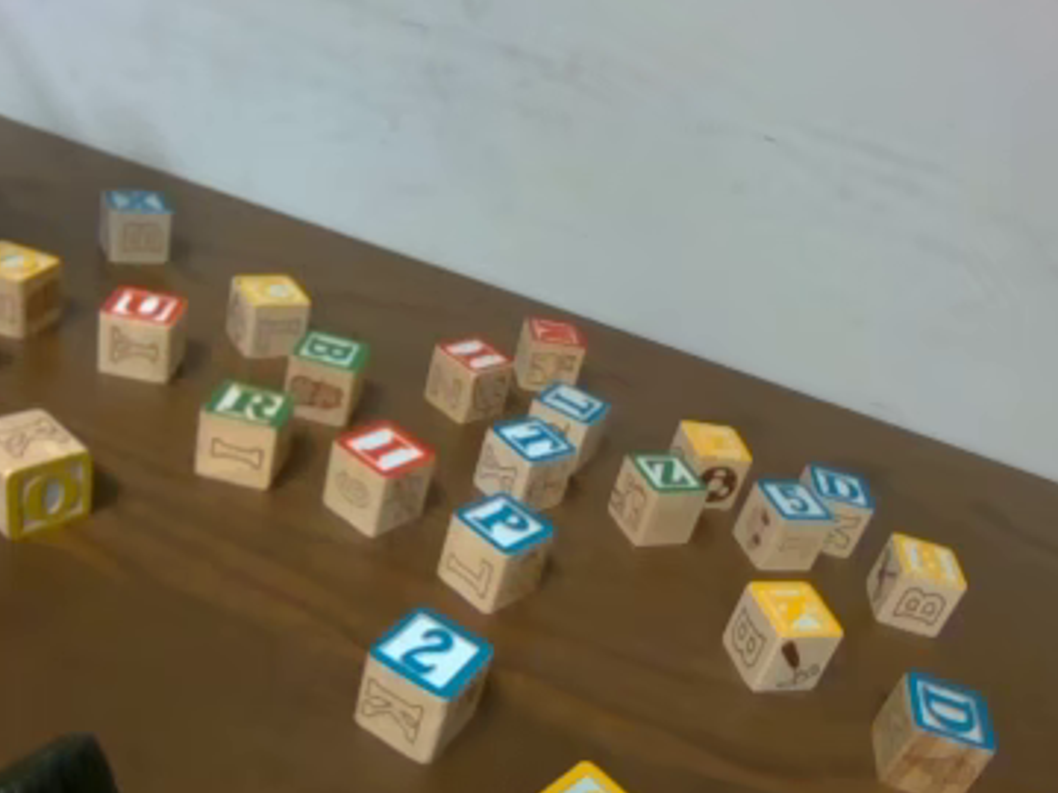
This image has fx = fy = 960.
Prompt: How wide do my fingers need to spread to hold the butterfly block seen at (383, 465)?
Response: 1.5 inches.

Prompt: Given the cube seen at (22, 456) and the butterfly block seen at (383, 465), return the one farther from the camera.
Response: The butterfly block.

